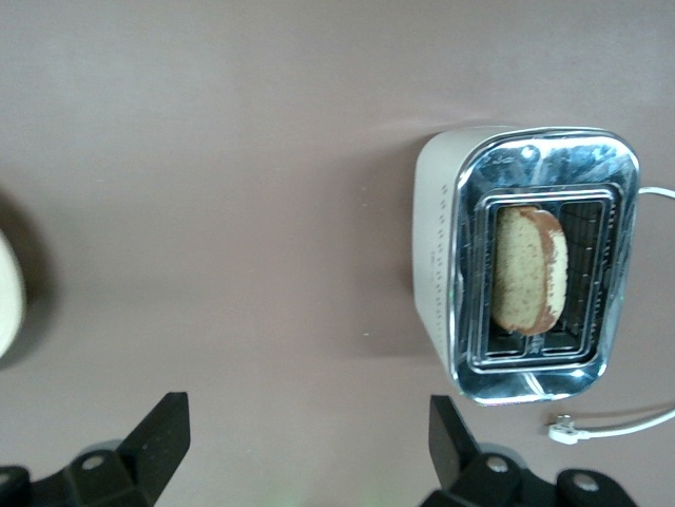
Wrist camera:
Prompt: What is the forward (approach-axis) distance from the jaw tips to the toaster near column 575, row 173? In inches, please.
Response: ~6.5 in

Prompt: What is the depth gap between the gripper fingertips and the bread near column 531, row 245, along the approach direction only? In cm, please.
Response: ~16.4 cm

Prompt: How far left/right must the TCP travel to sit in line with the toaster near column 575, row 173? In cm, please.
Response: Right: 19.7 cm

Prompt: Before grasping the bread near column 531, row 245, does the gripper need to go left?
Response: No

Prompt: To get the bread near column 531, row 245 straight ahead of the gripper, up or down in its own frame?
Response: Up

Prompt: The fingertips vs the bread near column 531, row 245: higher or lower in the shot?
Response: Lower

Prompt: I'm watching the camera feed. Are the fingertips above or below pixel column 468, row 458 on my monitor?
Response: Above

